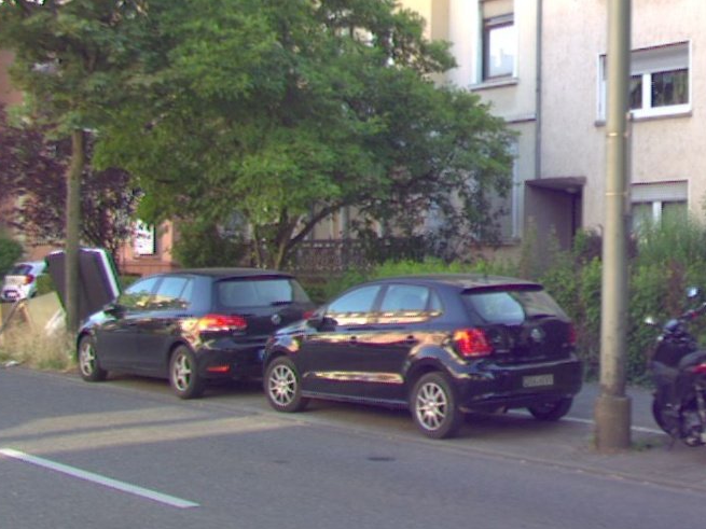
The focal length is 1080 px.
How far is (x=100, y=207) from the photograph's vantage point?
86.3ft

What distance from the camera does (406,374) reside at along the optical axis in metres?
10.1

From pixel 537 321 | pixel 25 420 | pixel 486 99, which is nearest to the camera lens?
pixel 537 321

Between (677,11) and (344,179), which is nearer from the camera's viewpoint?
(344,179)

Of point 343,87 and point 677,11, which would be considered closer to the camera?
point 343,87

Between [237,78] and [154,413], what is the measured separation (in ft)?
19.5

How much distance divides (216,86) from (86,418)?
20.1ft

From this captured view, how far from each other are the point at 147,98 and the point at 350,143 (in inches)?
125

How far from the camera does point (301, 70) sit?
1749 cm

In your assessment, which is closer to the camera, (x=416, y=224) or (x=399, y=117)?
(x=399, y=117)

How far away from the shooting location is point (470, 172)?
20.8 meters

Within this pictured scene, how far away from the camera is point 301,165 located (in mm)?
17133

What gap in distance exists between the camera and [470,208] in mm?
20960

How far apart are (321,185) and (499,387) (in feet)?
26.5

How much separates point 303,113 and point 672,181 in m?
7.63

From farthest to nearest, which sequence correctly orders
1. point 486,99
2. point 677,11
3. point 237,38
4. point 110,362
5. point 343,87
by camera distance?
point 486,99, point 677,11, point 343,87, point 237,38, point 110,362

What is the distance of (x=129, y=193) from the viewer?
25344 mm

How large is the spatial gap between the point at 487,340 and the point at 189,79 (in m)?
8.63

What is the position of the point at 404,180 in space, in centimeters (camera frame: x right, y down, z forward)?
(117, -179, 2390)

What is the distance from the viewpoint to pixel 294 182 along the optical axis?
17.1m

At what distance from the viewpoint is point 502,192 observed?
833 inches

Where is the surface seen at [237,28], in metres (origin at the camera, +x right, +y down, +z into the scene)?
(-1.66, -3.47, 16.87)

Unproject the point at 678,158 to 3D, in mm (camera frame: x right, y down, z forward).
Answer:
(6445, -2042, 20660)
